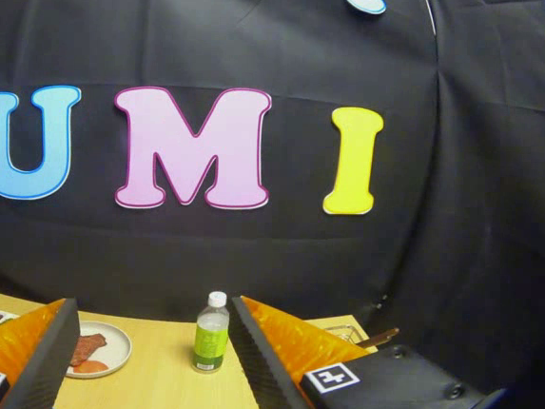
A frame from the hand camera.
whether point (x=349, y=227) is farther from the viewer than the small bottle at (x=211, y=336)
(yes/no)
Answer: Yes
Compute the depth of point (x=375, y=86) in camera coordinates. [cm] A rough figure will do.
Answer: 75 centimeters
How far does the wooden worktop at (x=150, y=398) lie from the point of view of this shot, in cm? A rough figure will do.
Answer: 43 centimeters
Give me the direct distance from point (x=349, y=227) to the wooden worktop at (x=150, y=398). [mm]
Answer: 637 millimeters
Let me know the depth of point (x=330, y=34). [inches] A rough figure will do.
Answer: 27 inches
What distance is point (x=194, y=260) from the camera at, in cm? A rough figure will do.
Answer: 73 centimeters
